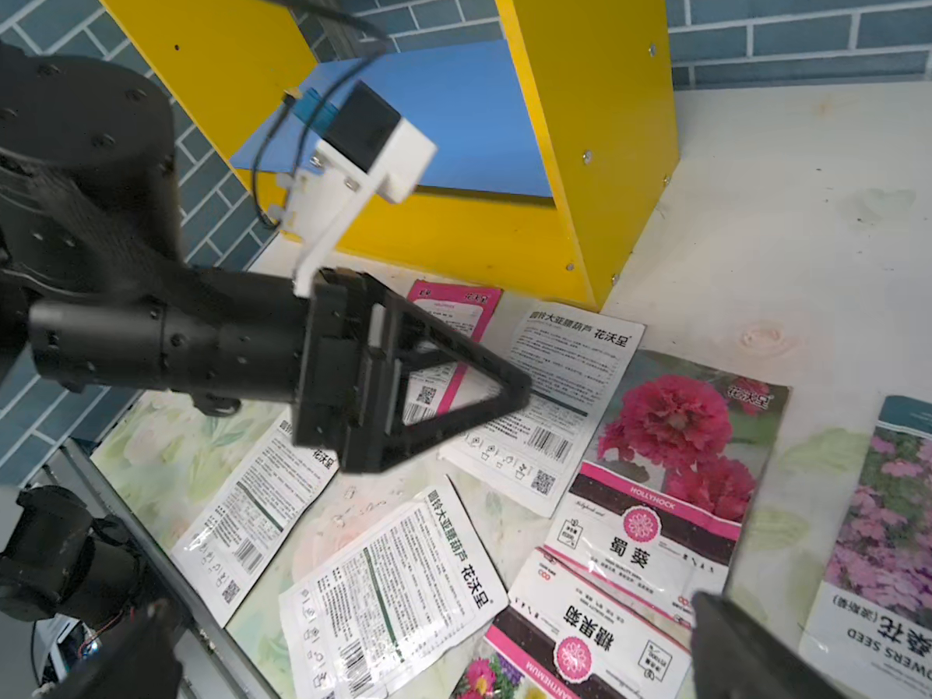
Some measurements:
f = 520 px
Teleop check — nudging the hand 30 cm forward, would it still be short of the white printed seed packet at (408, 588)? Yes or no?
no
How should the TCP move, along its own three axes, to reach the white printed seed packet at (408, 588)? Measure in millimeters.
left by 10 mm, down by 268 mm, forward by 217 mm
